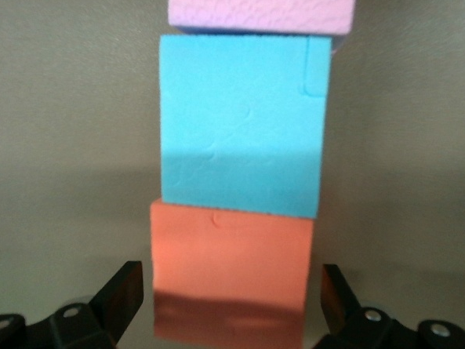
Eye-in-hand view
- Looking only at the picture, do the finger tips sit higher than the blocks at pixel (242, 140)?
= Nope.
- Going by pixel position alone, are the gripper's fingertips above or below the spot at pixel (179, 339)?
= Above.
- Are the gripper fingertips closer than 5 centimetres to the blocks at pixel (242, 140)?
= Nope.
